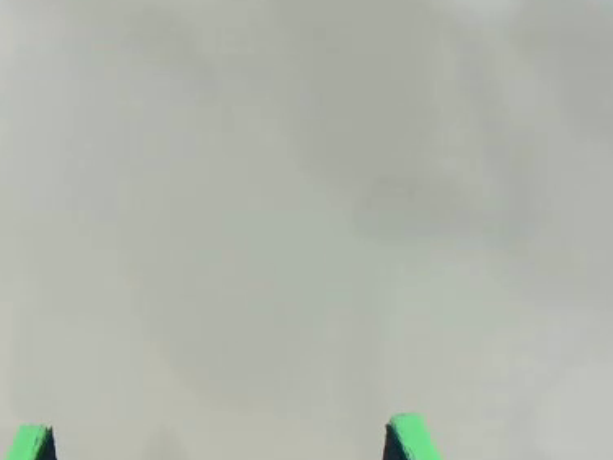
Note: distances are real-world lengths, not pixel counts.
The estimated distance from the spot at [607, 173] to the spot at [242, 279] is 11 inches.
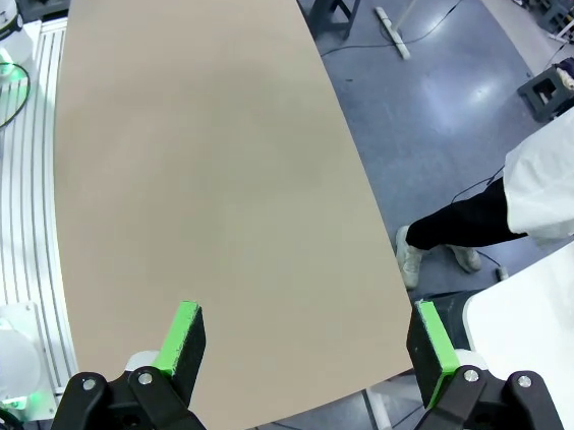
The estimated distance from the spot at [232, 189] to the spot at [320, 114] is 10 inches.
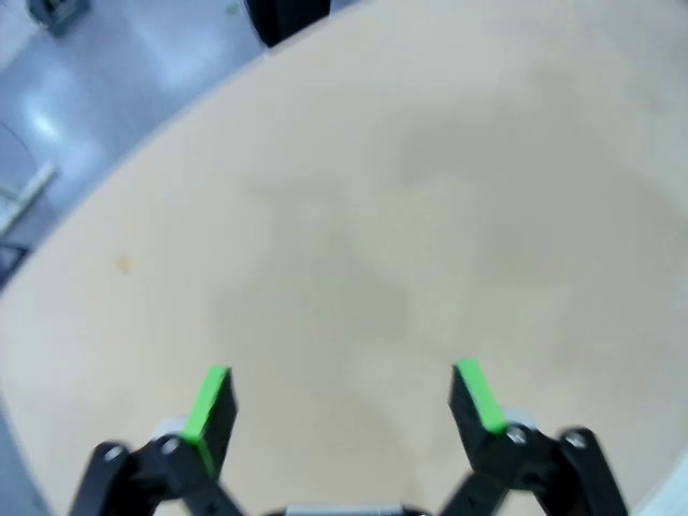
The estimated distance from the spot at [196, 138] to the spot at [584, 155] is 15 inches.
